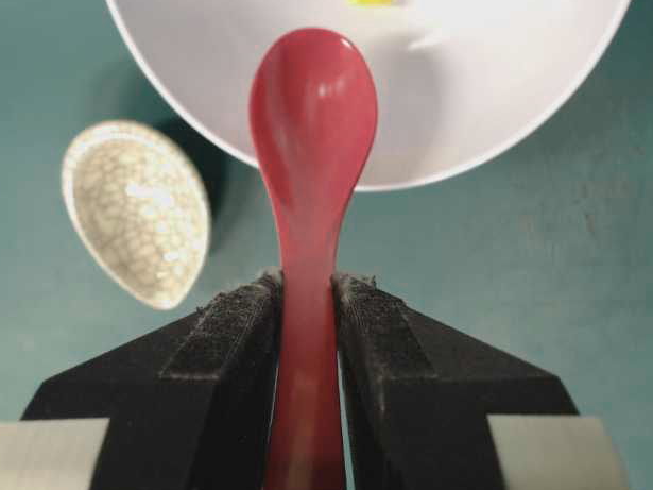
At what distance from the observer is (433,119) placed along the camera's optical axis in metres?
0.233

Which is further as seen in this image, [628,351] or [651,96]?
[628,351]

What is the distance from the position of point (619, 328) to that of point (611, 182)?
7.5 centimetres

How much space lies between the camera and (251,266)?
328 mm

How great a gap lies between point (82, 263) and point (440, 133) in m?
0.201

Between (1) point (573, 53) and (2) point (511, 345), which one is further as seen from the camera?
(2) point (511, 345)

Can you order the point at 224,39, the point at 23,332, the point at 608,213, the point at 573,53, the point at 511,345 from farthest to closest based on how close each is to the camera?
the point at 23,332 → the point at 511,345 → the point at 608,213 → the point at 224,39 → the point at 573,53

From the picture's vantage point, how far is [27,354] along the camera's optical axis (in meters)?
0.383

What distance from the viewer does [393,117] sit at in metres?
0.238

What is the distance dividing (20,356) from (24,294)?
0.045 metres

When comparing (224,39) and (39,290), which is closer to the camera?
(224,39)

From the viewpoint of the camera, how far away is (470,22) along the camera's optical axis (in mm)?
238

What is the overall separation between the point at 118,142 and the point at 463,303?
0.551ft

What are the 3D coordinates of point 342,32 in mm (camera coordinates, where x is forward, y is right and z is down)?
(251, 6, -77)

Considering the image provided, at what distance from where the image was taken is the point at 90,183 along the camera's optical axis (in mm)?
294

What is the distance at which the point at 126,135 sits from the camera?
273mm

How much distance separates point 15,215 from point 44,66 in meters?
0.082

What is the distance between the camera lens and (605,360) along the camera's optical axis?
1.062 ft

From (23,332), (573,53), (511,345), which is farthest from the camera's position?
(23,332)

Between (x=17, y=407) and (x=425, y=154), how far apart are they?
30.7 centimetres

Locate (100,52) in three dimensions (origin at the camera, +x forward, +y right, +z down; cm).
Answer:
(28.2, -9.2, -7.8)

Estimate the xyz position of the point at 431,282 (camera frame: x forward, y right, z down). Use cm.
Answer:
(31.7, 4.8, 1.7)

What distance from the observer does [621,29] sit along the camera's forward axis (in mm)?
248
